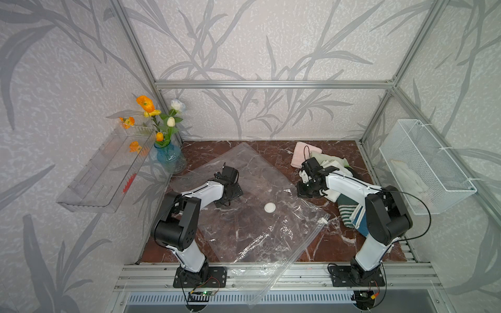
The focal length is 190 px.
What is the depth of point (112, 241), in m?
0.73
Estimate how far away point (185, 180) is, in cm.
108.4
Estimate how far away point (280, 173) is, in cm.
102.1
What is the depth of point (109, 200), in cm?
55.9
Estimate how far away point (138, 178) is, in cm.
88.6
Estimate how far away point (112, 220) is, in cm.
72.4
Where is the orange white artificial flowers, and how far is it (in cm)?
(165, 123), 91.1 cm
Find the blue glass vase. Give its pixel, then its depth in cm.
(170, 157), 98.8 cm
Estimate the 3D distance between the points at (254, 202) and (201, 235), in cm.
28.1
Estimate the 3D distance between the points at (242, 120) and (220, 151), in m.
0.23
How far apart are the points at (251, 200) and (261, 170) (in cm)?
19.5
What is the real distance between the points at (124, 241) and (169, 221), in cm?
47.6
